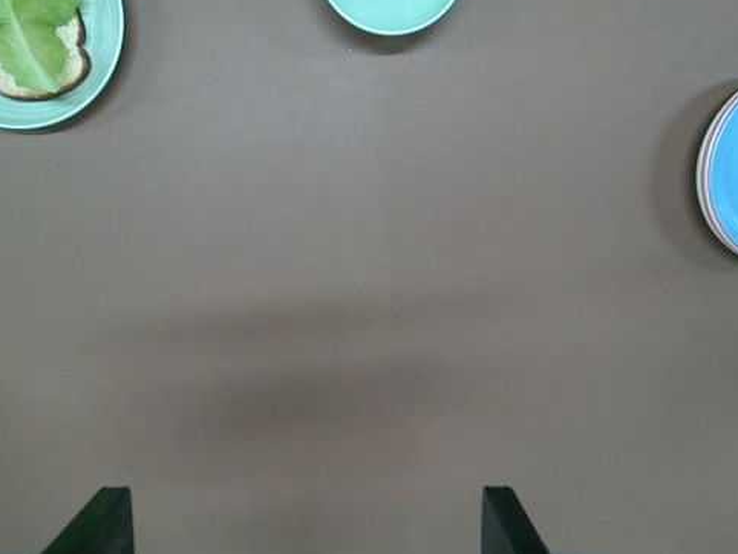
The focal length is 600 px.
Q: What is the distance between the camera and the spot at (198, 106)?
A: Somewhere near 55.9 centimeters.
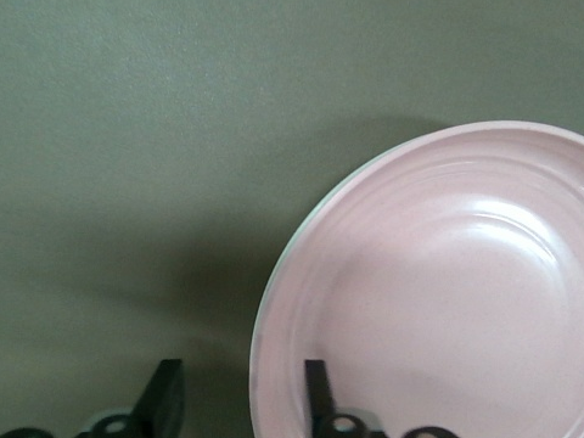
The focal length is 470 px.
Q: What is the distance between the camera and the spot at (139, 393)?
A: Somewhere near 20.2 centimeters.
